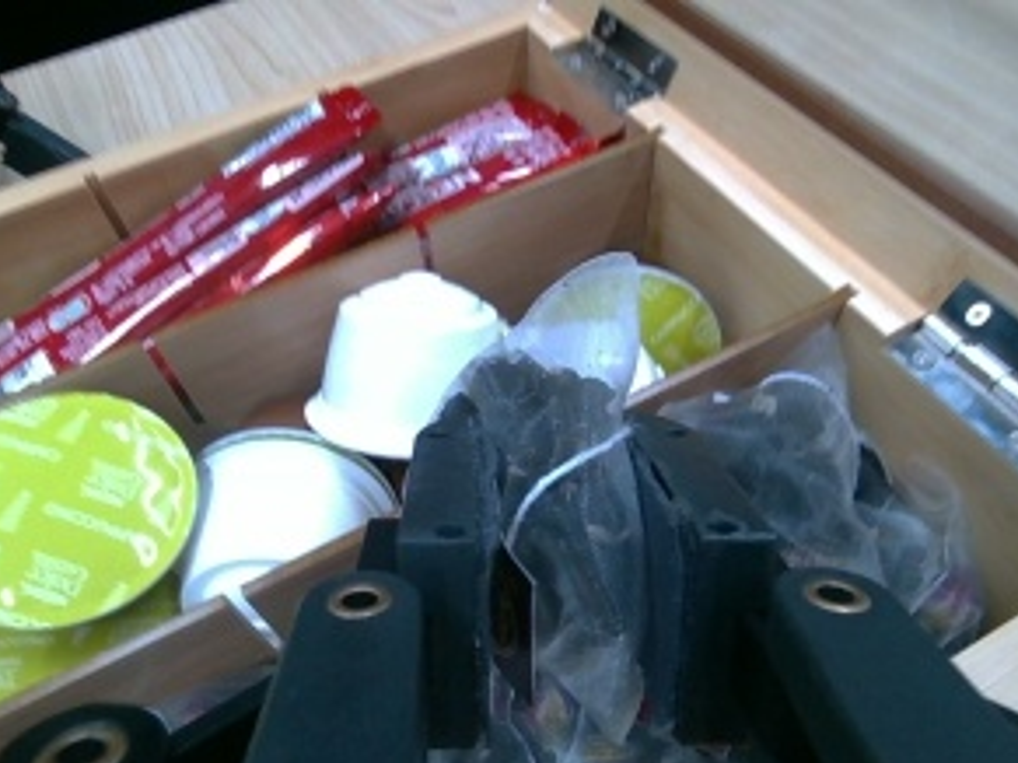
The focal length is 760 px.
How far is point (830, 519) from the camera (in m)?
0.144
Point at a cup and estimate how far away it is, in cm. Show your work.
Location: (411, 330)
Edges: (331, 438), (448, 285)
Apparent size = sqrt((448 - 331)^2 + (438 - 285)^2) = 193 px
Actual size ≈ 4.3 cm
Depth = focal length * actual size / apparent size = 760 * 4.3 / 193 = 16.9 cm
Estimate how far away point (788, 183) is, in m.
0.181
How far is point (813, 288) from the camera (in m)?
0.169
